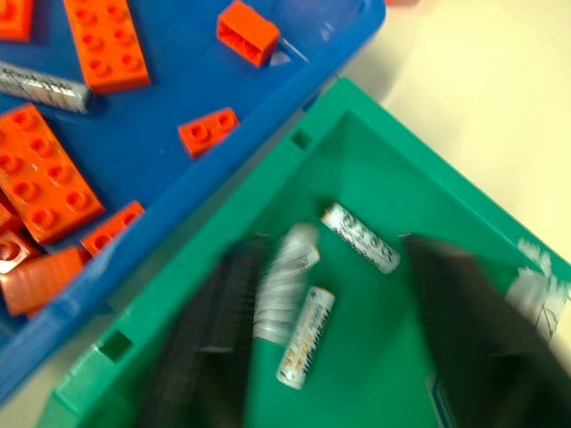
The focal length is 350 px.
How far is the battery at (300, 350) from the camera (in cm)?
17.2
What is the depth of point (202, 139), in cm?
18.4
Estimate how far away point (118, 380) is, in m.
0.10
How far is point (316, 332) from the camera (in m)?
0.18
